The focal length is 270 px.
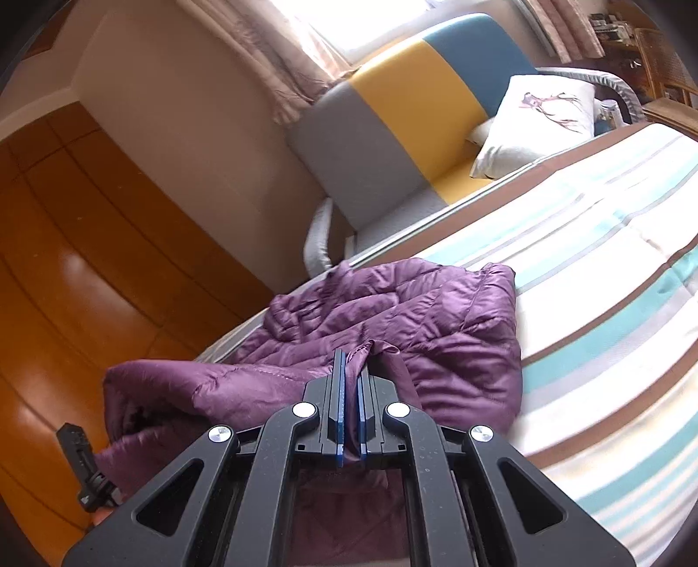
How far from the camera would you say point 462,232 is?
37.7 cm

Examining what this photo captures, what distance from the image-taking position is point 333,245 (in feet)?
4.201

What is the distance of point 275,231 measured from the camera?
1662 mm

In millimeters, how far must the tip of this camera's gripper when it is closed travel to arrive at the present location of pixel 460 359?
99

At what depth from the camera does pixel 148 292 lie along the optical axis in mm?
1193

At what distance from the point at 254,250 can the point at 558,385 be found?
1864 millimetres

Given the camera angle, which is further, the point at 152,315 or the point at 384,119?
the point at 152,315

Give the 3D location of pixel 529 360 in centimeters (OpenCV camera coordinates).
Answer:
(16.1, 6.1, 19.8)

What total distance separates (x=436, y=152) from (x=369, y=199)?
0.342 metres

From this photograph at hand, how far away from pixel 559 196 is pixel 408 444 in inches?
14.54

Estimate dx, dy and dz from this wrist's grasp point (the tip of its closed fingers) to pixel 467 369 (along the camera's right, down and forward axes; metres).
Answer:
(0.084, 0.020, 0.050)

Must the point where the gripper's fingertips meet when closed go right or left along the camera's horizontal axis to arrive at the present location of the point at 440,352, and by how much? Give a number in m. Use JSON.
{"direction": "right", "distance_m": 0.069}

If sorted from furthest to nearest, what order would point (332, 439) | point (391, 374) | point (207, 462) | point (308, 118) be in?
point (308, 118)
point (391, 374)
point (332, 439)
point (207, 462)

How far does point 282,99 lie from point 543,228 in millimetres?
1207

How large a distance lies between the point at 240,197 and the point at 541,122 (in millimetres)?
1596

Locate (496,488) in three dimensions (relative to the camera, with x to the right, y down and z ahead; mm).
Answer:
(35, 47, 45)

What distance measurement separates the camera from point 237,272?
180.5 centimetres

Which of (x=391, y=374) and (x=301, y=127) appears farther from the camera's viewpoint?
(x=301, y=127)

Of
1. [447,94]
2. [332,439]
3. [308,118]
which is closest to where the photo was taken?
[332,439]

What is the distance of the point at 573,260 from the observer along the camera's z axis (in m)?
0.216

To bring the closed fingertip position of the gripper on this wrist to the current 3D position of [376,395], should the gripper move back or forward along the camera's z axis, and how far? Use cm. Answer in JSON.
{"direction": "back", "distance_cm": 3.6}

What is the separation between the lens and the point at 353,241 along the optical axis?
1148 millimetres

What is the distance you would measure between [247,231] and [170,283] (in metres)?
0.622

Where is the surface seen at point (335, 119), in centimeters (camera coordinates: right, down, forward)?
(-6.2, -70.0, 93.0)

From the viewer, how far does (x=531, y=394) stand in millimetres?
178

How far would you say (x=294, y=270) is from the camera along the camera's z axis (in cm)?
184.9

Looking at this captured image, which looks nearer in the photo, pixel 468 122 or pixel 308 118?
pixel 468 122
